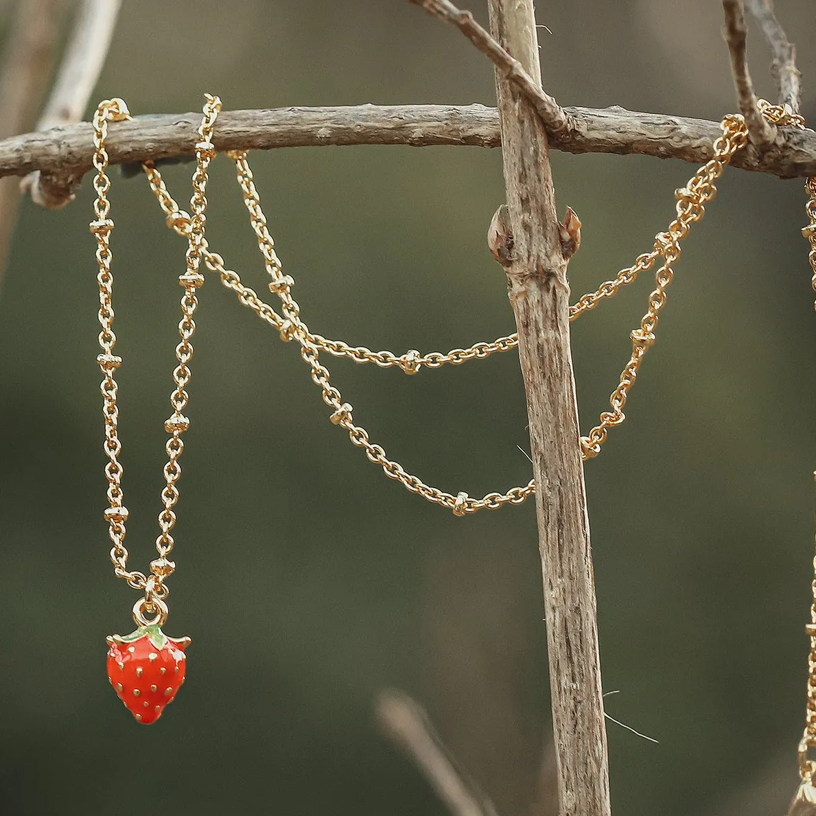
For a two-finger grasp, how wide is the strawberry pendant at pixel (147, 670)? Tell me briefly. Roughly 0.01 meters.
